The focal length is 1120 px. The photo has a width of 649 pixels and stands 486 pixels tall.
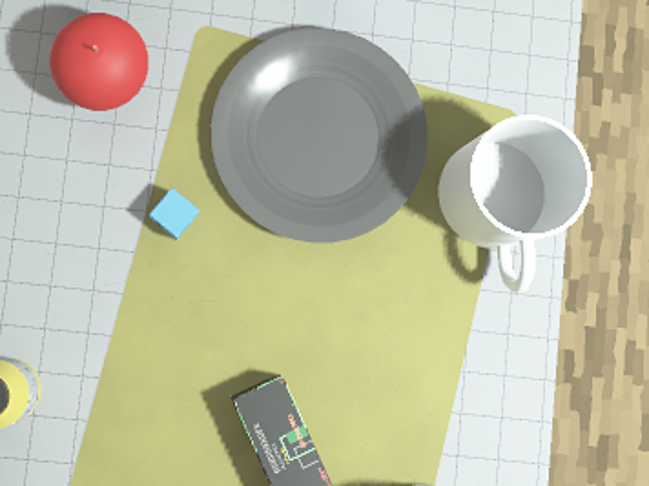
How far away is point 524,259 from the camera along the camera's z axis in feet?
2.64

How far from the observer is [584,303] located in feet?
5.50

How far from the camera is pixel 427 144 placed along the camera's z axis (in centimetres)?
87.4

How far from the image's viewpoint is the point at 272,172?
2.850ft

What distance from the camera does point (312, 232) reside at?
859mm

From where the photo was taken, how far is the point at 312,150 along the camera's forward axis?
34.42 inches

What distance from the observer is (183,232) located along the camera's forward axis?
0.86m
